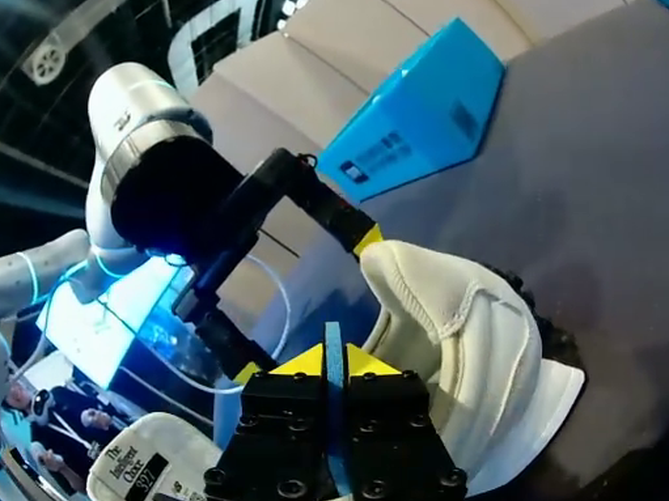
what depth is point (253, 134) at
Use a full sentence. -> Judging by eye, point (253, 134) is 64.4 in from the camera.
How far does point (502, 251) lie from the point of view of this shot? Use a full sentence. -> In this image, the depth of point (502, 251) is roughly 7.8 in.
Estimate the distance from the camera to point (257, 72). Use a full sentence. -> The camera's distance to point (257, 72) comes out to 62.4 in.
I want the depth gap: how far behind point (471, 225) is point (447, 123)? Use a full sentence. -> The depth gap between point (471, 225) and the farther point (447, 123) is 2.0 in.
Distance between point (471, 225) and point (160, 68) please
Use a full sentence. -> Point (471, 225) and point (160, 68) sit about 235.8 in from each other.
Camera-to-point (119, 212) range? Use a full sentence. -> Point (119, 212) appears at a camera distance of 3.9 in.
What's the distance from my viewpoint to point (160, 68)? Use a full sentence. -> The estimated depth of point (160, 68) from the camera is 143.8 in.
